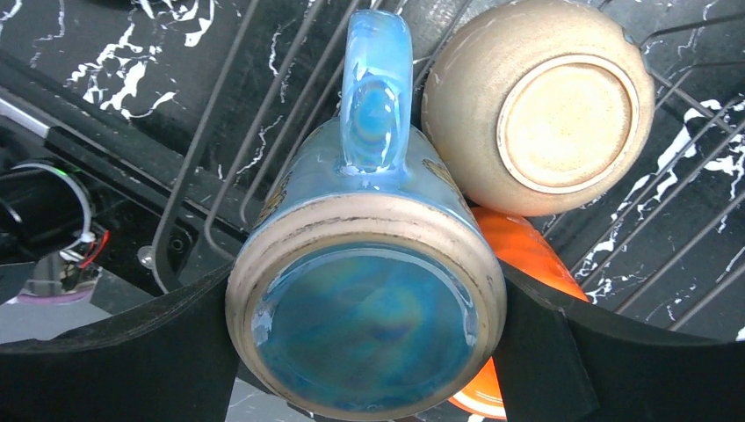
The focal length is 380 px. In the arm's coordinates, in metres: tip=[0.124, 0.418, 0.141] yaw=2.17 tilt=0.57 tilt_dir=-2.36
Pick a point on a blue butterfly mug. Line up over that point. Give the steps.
Blue butterfly mug: pixel (365, 301)
Where the gripper would land: (368, 263)
Offset right in the picture ≈ 0.005 m
Offset up in the picture ≈ 0.013 m, after correcting for the viewing angle (in raw pixels, the point is below the landing spot)
Picture right, in the arm's axes = (cos(yaw), sin(yaw)) = (cos(2.17), sin(2.17)) = (-0.564, 0.826)
Picture up, in the arm's axes = (-sin(yaw), cos(yaw)) = (-0.826, -0.564)
Move = offset right × picture right + offset up × picture up = 0.005 × (-0.564, 0.826) + 0.013 × (-0.826, -0.564) = (-0.014, -0.003) m
Goal = tip + move = (0.124, 0.418) + (-0.014, -0.003) = (0.110, 0.415) m
Length of the move = √((-0.014)² + (-0.003)²) = 0.014 m
Lined up to begin with (within 0.02 m)? 0.014 < 0.02, so yes
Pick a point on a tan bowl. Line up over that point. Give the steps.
Tan bowl: pixel (538, 100)
Where the gripper would land: (368, 263)
Offset right in the picture ≈ 0.067 m
Offset up in the picture ≈ 0.061 m
Picture right, in the arm's axes = (cos(yaw), sin(yaw)) = (cos(2.17), sin(2.17)) = (-0.564, 0.826)
Picture up, in the arm's axes = (-sin(yaw), cos(yaw)) = (-0.826, -0.564)
Move = offset right × picture right + offset up × picture up = 0.067 × (-0.564, 0.826) + 0.061 × (-0.826, -0.564) = (-0.088, 0.021) m
Goal = tip + move = (0.124, 0.418) + (-0.088, 0.021) = (0.036, 0.439) m
Length of the move = √((-0.088)² + 0.021²) = 0.090 m
Lined up to begin with (within 0.02 m)? 0.090 ≥ 0.02, so no
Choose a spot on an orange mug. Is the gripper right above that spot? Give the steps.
Orange mug: pixel (516, 241)
Where the gripper would land: (368, 263)
Offset right in the picture ≈ 0.068 m
Offset up in the picture ≈ -0.005 m, after correcting for the viewing angle (in raw pixels, the point is above the landing spot)
Picture right, in the arm's axes = (cos(yaw), sin(yaw)) = (cos(2.17), sin(2.17)) = (-0.564, 0.826)
Picture up, in the arm's axes = (-sin(yaw), cos(yaw)) = (-0.826, -0.564)
Move = offset right × picture right + offset up × picture up = 0.068 × (-0.564, 0.826) + (-0.005) × (-0.826, -0.564) = (-0.034, 0.059) m
Goal = tip + move = (0.124, 0.418) + (-0.034, 0.059) = (0.090, 0.477) m
Length of the move = √((-0.034)² + 0.059²) = 0.068 m
Lined up (within 0.02 m)? 0.068 ≥ 0.02, so no
